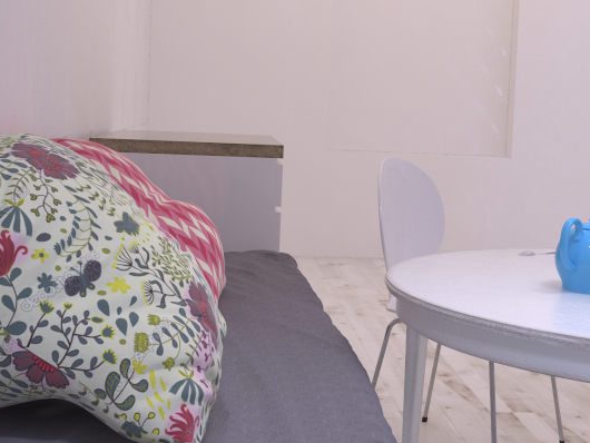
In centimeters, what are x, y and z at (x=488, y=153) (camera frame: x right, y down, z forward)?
(131, -46, 661)

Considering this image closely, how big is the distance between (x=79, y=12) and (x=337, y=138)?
3.41 meters

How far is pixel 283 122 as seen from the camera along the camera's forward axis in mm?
6359

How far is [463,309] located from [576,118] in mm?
5047

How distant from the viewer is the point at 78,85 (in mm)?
3325

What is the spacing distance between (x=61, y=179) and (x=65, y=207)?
6 cm

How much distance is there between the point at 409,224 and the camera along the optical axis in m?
2.94

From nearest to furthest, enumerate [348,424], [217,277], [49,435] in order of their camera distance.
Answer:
[49,435], [348,424], [217,277]

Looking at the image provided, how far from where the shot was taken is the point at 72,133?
3253 millimetres

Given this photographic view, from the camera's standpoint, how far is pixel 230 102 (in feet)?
20.7

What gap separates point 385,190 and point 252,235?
0.74 metres

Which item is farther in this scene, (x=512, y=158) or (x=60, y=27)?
(x=512, y=158)

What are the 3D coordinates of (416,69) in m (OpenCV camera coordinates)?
(0.81, -1.01, 6.51)

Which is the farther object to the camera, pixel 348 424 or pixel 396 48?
pixel 396 48

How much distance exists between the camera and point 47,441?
4.75 ft

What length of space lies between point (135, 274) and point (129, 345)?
0.13 metres

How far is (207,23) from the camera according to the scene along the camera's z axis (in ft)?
20.5

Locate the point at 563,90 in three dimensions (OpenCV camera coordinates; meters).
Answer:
(1.79, -0.87, 6.46)

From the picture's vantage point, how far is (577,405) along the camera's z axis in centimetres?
338

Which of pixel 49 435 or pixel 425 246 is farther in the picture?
pixel 425 246

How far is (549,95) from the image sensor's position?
254 inches

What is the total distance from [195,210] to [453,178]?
173 inches

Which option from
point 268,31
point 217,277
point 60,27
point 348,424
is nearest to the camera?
point 348,424
